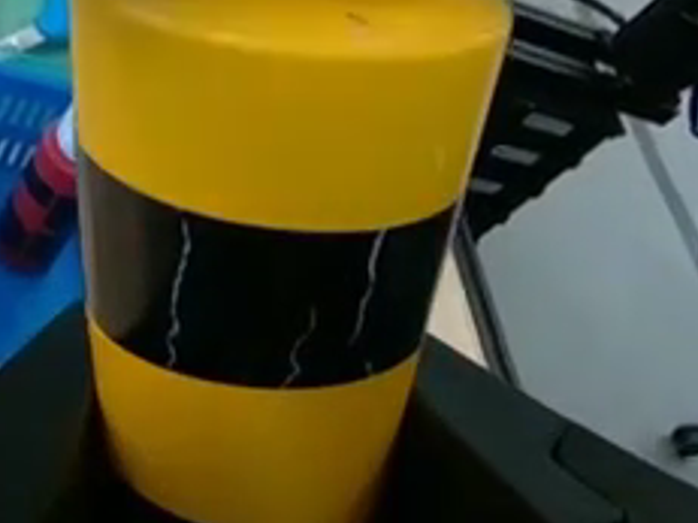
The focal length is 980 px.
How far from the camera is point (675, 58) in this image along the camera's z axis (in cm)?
81.1

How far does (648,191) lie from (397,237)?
2.73 metres

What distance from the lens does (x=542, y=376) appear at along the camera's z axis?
2053mm

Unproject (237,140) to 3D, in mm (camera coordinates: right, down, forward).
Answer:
(-7, -8, 63)

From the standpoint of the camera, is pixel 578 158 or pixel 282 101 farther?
pixel 578 158

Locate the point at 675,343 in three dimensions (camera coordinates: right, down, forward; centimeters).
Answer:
(69.3, 17.0, 237.5)

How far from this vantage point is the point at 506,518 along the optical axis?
70mm

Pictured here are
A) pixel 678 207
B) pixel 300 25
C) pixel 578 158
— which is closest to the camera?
pixel 300 25

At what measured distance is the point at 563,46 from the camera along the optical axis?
0.81 m

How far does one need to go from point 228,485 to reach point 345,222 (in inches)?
0.95

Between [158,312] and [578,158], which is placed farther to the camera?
[578,158]

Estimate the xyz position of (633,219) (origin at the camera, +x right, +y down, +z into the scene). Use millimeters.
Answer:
(670, -112, 2586)

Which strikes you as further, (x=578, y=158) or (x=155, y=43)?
(x=578, y=158)

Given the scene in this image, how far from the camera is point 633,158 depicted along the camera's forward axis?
275.3 centimetres

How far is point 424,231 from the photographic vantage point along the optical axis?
0.241ft

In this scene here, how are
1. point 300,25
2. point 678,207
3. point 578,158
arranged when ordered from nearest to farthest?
point 300,25 < point 578,158 < point 678,207

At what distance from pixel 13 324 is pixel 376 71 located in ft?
1.25

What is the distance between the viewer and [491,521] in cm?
7.3

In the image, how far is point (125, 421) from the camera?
0.08m

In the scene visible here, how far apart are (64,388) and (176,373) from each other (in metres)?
0.01

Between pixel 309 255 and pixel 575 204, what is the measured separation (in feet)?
8.09

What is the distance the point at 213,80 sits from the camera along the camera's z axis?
61mm

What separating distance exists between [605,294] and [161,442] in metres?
2.33
